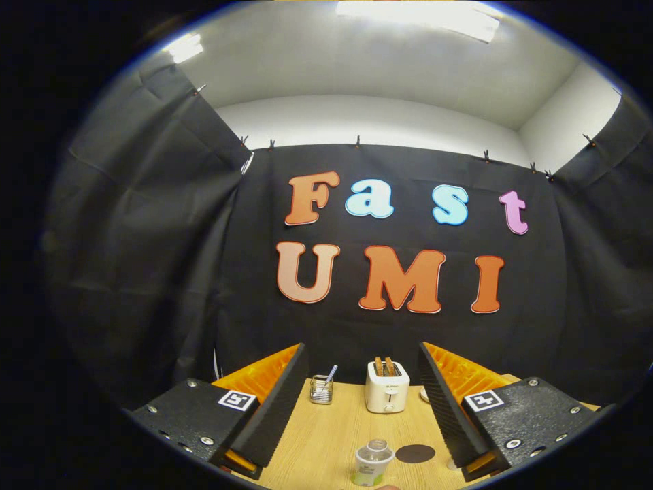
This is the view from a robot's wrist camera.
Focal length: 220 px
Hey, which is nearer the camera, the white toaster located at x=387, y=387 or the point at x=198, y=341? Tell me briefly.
The white toaster located at x=387, y=387, I think.
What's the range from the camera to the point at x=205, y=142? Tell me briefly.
Looks like 91 cm.
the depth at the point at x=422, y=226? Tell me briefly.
91 cm or so.
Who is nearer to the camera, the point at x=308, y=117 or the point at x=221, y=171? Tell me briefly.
The point at x=221, y=171 is nearer the lens.
